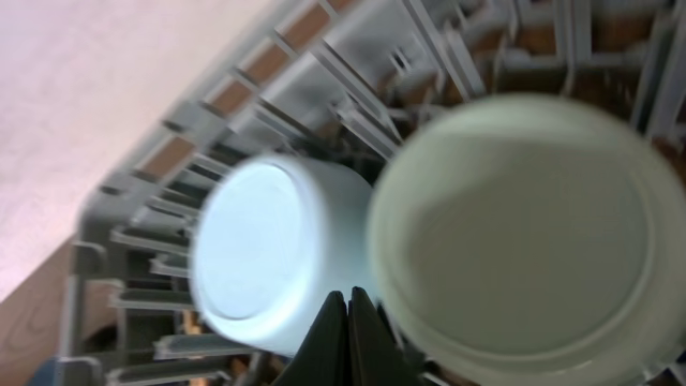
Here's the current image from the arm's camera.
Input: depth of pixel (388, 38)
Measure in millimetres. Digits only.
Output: 250
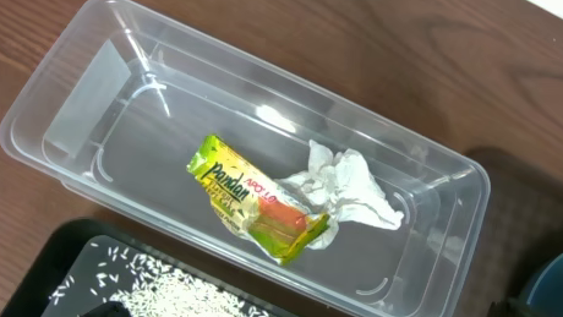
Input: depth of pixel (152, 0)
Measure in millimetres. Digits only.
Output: 427
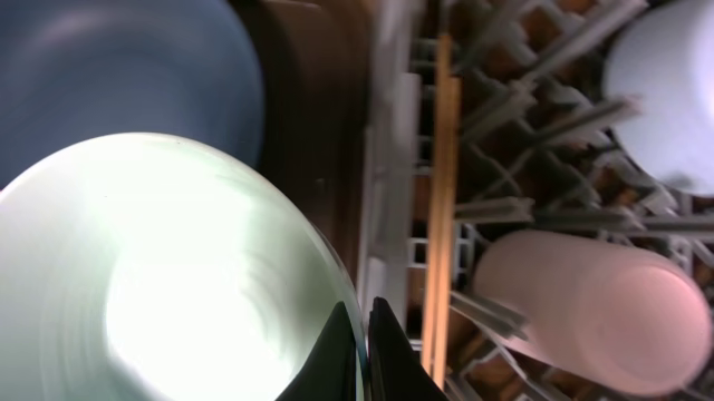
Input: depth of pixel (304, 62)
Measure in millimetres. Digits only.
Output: 254
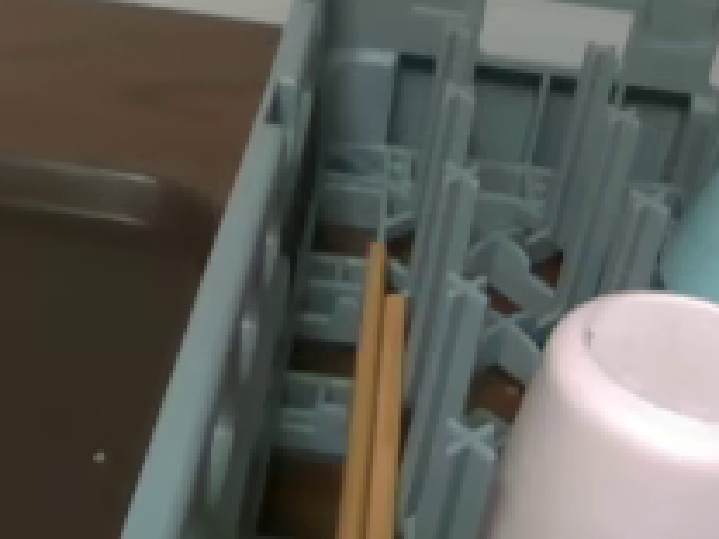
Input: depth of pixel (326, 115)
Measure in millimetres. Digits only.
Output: 454
